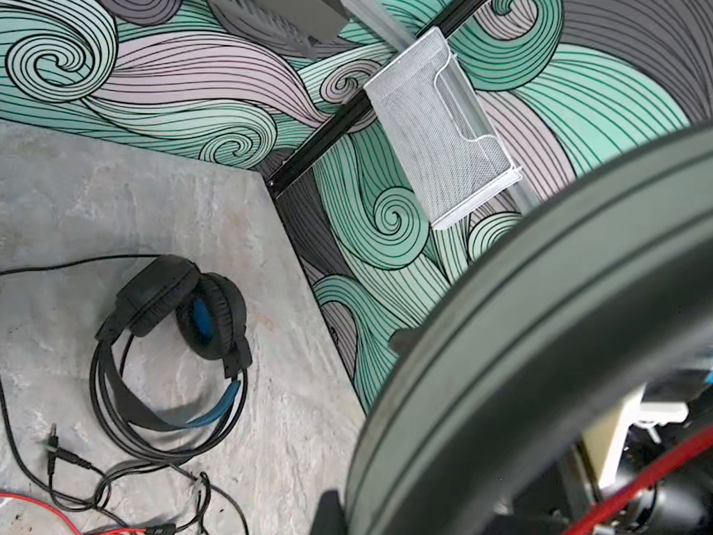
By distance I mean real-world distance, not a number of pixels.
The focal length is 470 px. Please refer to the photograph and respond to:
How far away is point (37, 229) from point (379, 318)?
0.57 meters

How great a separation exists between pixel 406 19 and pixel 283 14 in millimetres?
385

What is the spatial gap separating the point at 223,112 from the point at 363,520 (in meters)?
0.81

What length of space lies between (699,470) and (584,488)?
0.252ft

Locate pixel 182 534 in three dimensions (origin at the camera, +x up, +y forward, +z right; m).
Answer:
(-0.265, 0.509, -0.187)

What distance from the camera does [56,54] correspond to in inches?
22.38

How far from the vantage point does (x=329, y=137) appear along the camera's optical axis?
945 mm

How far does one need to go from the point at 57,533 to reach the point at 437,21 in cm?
84.3

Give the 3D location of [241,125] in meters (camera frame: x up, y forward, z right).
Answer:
(0.242, 0.840, -0.211)

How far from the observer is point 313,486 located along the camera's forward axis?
67.5 centimetres

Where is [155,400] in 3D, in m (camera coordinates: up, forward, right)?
(-0.146, 0.560, -0.240)

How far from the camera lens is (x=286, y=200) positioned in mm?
1028

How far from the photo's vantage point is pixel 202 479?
0.54 m

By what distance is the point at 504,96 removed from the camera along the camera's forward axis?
77.3 centimetres

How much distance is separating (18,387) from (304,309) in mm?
463

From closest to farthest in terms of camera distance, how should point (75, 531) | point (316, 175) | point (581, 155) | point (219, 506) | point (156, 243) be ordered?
point (75, 531)
point (219, 506)
point (156, 243)
point (581, 155)
point (316, 175)

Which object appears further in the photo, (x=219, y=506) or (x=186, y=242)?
(x=186, y=242)

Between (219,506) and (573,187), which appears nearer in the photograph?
(573,187)

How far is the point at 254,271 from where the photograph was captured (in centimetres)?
80.3

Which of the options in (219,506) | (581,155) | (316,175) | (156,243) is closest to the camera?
(219,506)

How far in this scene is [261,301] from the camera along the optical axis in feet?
2.56

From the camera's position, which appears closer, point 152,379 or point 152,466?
point 152,466

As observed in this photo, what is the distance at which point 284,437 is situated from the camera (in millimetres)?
679
